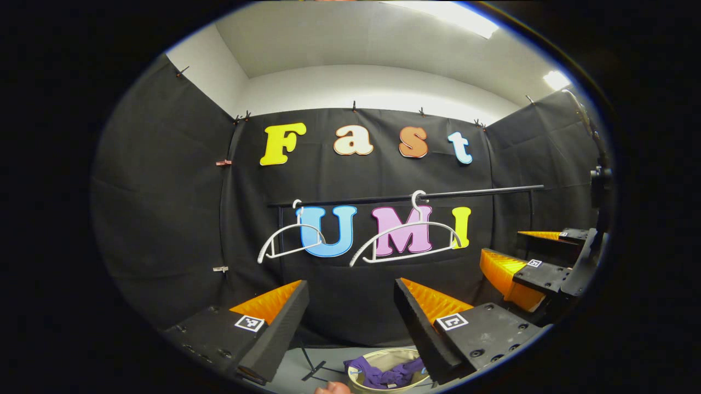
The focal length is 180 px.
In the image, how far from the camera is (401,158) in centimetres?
100.4

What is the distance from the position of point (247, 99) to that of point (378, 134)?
4.283 ft

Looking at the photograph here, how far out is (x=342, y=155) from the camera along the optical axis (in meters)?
0.991

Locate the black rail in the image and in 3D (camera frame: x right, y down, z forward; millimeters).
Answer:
[405, 197], at (153, -8, 464)

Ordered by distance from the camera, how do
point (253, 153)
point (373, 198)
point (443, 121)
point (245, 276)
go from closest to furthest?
point (373, 198)
point (245, 276)
point (253, 153)
point (443, 121)

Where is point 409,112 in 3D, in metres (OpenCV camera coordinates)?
(0.436, -0.722, 1.073)

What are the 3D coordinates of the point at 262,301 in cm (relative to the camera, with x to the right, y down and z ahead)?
(-6.7, 8.7, 9.9)

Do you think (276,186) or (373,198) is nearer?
(373,198)

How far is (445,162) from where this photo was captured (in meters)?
1.013

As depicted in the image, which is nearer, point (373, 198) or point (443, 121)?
point (373, 198)

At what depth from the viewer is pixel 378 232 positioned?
909 mm

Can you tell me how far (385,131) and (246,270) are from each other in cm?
131.2

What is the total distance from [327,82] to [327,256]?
1.606 meters

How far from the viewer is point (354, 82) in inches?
49.27

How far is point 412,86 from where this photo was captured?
123.8 cm

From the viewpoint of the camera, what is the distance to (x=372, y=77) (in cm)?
127.3

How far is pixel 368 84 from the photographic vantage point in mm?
1247

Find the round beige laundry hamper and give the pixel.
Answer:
(384,359)

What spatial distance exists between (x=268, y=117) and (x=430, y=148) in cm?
113.1
